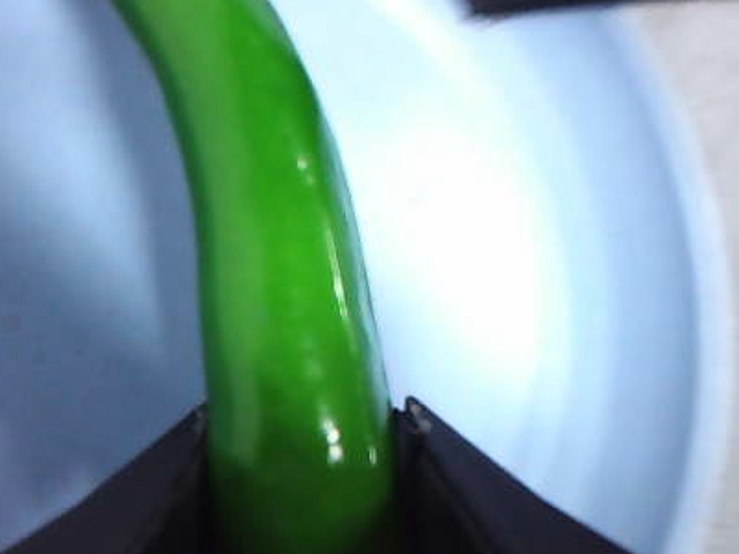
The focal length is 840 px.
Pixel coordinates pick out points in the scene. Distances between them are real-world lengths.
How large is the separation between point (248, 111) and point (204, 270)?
25mm

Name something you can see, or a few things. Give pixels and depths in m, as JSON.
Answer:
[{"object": "pepper", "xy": [263, 220], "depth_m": 0.119}]

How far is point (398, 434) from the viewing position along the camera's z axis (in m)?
0.12

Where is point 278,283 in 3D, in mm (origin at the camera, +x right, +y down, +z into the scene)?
(-13, 1, 116)

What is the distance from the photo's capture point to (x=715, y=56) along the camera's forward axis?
34.1 cm

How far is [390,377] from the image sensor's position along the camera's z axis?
226 millimetres

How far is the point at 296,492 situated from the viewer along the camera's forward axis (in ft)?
0.35

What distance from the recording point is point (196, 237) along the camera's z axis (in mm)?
125

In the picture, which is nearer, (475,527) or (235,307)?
(475,527)

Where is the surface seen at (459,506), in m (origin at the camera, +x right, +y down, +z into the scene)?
(0.010, 0.027, 0.098)

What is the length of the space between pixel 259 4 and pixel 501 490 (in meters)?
0.09

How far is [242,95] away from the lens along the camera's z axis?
0.13 metres

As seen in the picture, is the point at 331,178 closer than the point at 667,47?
Yes

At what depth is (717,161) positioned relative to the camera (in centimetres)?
32.7

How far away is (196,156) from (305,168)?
0.02 metres

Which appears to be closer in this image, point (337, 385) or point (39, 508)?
point (337, 385)

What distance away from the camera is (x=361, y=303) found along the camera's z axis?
0.12m
